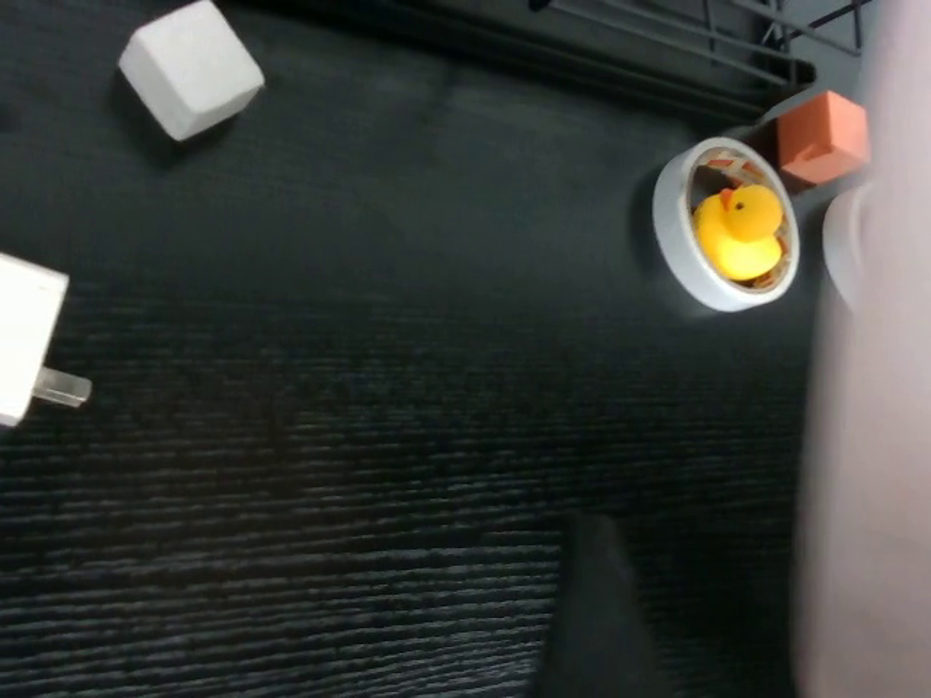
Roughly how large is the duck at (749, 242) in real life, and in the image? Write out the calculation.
Physical span: about 5.2 cm
Endpoints: (723, 190), (764, 273)
Span in the image = sqrt((764 - 723)^2 + (273 - 190)^2) = 93 px
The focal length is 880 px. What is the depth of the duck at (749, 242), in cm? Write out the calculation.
Depth = focal length * physical span / span in the image = 880 * 5.2 / 93 = 49.2 cm
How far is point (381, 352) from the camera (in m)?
0.362
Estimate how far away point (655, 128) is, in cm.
48.9
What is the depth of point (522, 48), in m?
0.435
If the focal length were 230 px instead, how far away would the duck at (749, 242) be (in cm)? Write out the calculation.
Depth = focal length * physical span / span in the image = 230 * 5.2 / 93 = 12.9 cm
